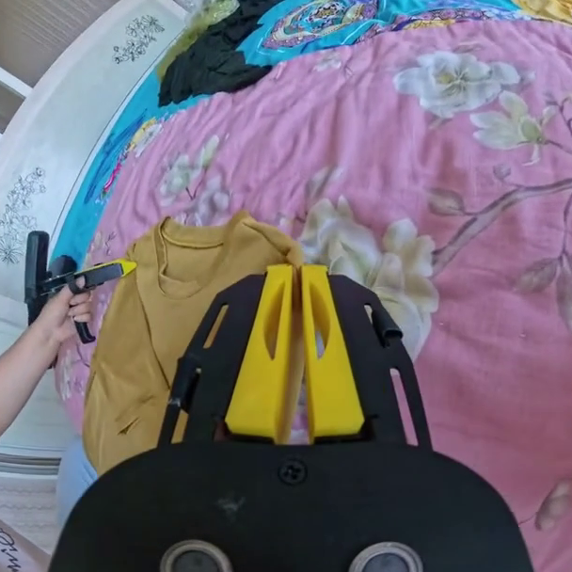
Operator: Along the viewing direction, how far away is the point at <501, 231>?
Robot: 6.8 in.
Operator: How much is the distance from the point at <358, 196> to the point at <444, 223>?
Robot: 3.6 in.
Operator: Which one is closer up, the point at <193, 53> or the point at <320, 230>?
Robot: The point at <320, 230>.
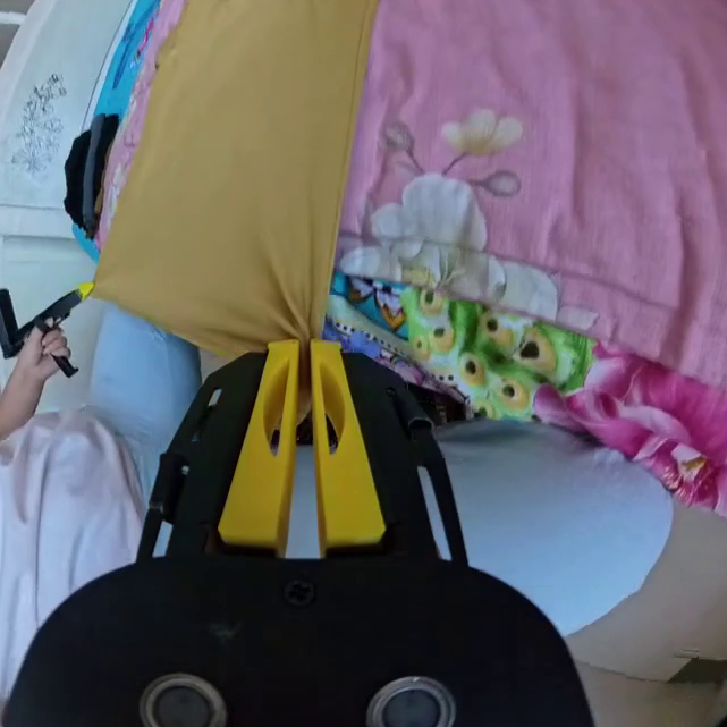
Operator: Along the viewing direction, how far away is the point at <564, 302>?
Robot: 6.6 in.
Operator: How much is the distance from the point at <515, 530> to the point at <546, 180>?
Robot: 8.4 in.
Operator: Which one is closer up, the point at <546, 180> or the point at <109, 321>?
Robot: The point at <546, 180>.
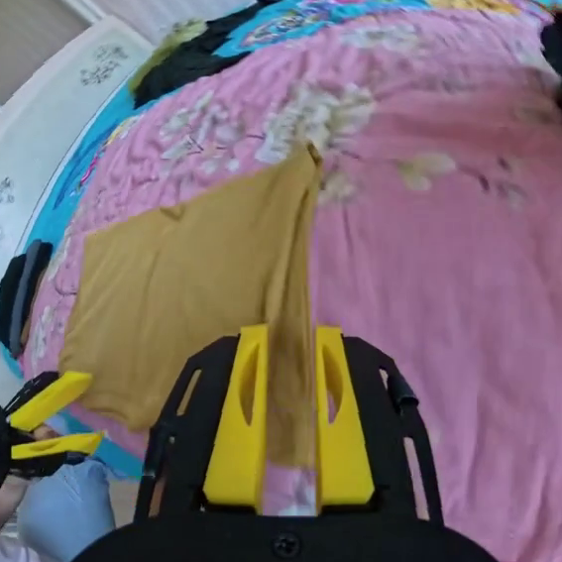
Operator: Along the viewing direction, how far away is the point at <123, 278>?
Robot: 17.3 in.
Operator: How much is the distance from the point at <393, 497> to the point at <274, 278>?
Robot: 9.7 in.
Operator: Which one is closer up, the point at <274, 278> or the point at <123, 216>?
Robot: The point at <274, 278>.
